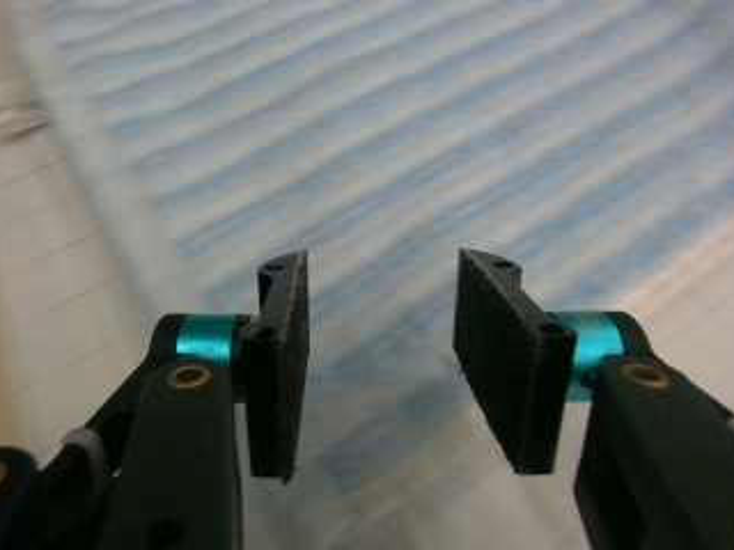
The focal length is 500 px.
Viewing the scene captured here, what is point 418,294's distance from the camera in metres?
0.139

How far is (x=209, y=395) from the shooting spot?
0.063 m

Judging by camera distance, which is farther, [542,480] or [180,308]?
[180,308]

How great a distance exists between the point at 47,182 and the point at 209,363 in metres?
0.132

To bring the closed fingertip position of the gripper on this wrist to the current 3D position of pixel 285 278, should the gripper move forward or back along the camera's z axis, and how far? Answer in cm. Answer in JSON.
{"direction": "back", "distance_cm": 2.4}

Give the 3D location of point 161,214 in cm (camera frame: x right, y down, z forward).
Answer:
(-6.5, -1.9, 15.3)

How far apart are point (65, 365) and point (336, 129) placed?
0.112 meters

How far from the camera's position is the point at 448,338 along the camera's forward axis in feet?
0.434

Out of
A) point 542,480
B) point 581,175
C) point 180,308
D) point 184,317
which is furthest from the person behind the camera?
point 581,175

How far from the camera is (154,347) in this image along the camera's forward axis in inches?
3.03

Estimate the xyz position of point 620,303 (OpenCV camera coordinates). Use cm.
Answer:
(6.8, 0.8, 13.9)

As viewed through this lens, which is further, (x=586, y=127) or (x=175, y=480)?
(x=586, y=127)

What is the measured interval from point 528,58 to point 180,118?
134mm

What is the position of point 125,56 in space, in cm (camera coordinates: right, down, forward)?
(-9.9, -9.0, 19.6)

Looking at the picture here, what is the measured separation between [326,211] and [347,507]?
0.276ft

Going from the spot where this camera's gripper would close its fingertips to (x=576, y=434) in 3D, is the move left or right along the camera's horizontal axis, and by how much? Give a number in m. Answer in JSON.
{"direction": "right", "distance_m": 0.040}

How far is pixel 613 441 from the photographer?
0.062 meters

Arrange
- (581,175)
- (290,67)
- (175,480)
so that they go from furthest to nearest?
(290,67), (581,175), (175,480)

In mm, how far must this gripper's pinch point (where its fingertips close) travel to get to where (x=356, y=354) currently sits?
22

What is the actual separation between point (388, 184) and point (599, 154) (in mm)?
71

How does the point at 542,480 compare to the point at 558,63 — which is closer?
the point at 542,480

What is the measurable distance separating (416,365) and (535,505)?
0.040 metres

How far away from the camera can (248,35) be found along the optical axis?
0.665 ft

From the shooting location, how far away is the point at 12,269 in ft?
0.462

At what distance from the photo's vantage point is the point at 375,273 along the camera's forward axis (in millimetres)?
143

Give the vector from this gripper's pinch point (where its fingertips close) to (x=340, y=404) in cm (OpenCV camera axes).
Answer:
(-0.7, 2.5, 0.9)

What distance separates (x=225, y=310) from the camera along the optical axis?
0.135 meters
